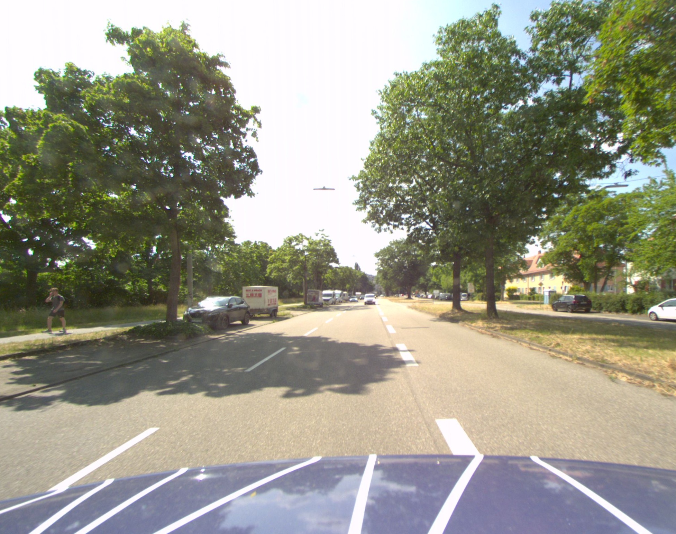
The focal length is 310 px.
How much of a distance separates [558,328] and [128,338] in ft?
53.9

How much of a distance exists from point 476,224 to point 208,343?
12.8 m

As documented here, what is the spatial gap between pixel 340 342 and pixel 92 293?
99.1ft

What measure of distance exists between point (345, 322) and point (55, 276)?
91.4 ft

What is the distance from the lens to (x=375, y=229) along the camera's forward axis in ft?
74.0

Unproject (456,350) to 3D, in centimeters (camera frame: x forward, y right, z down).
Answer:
(857, 344, 242)

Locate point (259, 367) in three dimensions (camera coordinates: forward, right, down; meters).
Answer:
(7.70, -1.84, 2.47)

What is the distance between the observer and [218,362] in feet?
28.5

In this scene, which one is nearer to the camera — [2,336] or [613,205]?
[2,336]

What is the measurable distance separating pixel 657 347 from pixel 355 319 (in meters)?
15.9

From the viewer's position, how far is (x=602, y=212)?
27.2 metres

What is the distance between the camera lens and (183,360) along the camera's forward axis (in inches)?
364

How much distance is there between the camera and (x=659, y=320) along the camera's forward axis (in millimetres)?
17250

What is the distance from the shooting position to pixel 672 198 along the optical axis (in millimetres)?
17795

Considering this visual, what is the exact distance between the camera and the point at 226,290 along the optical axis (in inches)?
2074

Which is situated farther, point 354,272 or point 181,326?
point 354,272

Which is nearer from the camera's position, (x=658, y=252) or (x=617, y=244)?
(x=658, y=252)

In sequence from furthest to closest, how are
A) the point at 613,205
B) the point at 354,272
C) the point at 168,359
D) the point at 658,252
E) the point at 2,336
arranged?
1. the point at 354,272
2. the point at 613,205
3. the point at 658,252
4. the point at 2,336
5. the point at 168,359

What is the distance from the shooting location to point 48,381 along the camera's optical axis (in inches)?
284

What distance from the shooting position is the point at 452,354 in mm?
8081

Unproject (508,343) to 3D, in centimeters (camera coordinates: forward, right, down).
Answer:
(912, 537, 239)

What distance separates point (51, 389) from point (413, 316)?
64.1ft

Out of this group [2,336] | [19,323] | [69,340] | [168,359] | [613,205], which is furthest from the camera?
[613,205]
